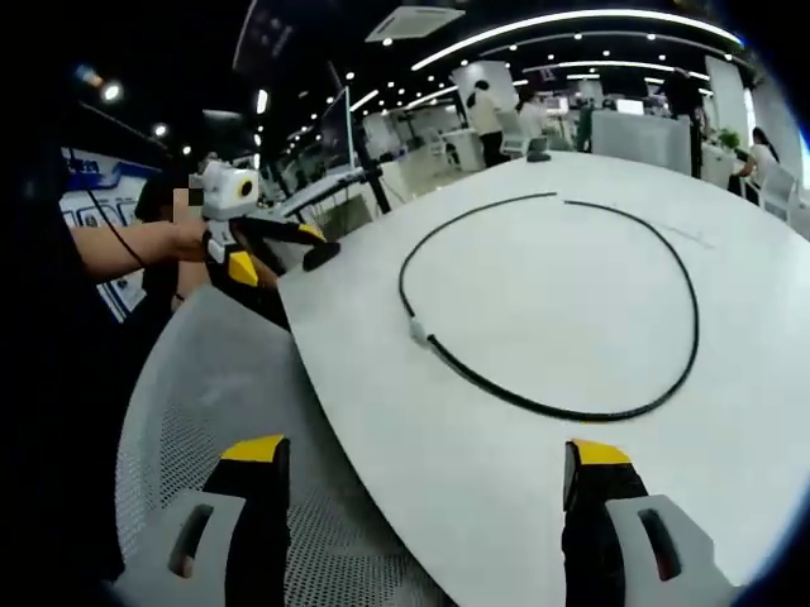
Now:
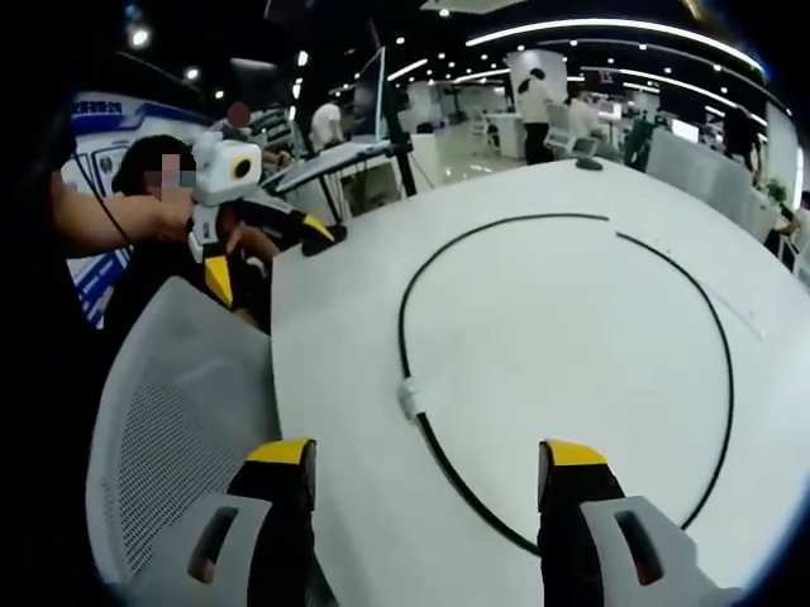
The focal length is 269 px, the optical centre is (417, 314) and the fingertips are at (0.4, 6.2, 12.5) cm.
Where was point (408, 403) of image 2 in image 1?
[418, 331]
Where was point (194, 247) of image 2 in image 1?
[215, 249]
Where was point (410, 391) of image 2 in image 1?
[417, 322]
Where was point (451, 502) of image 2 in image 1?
[470, 392]
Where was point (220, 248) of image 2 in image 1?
[240, 247]
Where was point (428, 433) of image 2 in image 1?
[440, 348]
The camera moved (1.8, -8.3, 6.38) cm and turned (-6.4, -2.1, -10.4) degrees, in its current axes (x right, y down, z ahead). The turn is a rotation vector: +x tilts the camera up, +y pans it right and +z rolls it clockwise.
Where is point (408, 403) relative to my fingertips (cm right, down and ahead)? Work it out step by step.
Match in image 1: (418, 331)
Lens distortion: small
Corrected for the turn = (418, 331) rotated by (6.4, 2.1, 10.4) degrees = (427, 302)
Disparity in y = 302 - 403 = -101 px
Pixels from centre = 302 - 314 = -12 px
Depth = (focal length * move down - pixels from centre * move ahead) / disparity = (269 * (-8.3) - (-12) * 6.38) / (-101) = (-2232.7 - (-76.56)) / (-101) = -2156.14 / (-101) = 21.3 cm
Right of the camera ~ -0.7 cm
Down from the camera ~ 7.3 cm
From the fingertips = (right, down, depth) - fingertips = (-0.7, 7.3, 21.3) - (0.4, 6.2, 12.5) = (-1.1, 1.1, 8.8) cm
Between the fingers? no
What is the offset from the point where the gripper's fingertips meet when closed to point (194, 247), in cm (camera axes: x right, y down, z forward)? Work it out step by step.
Match in image 1: (215, 249)
Lens distortion: too large to triangulate
Estimated depth ~ 18.9 cm
Right of the camera ~ -21.9 cm
Down from the camera ~ -6.7 cm
From the fingertips = (right, down, depth) - fingertips = (-21.9, -6.7, 18.9) - (0.4, 6.2, 12.5) = (-22.3, -12.9, 6.4) cm
Between the fingers? no
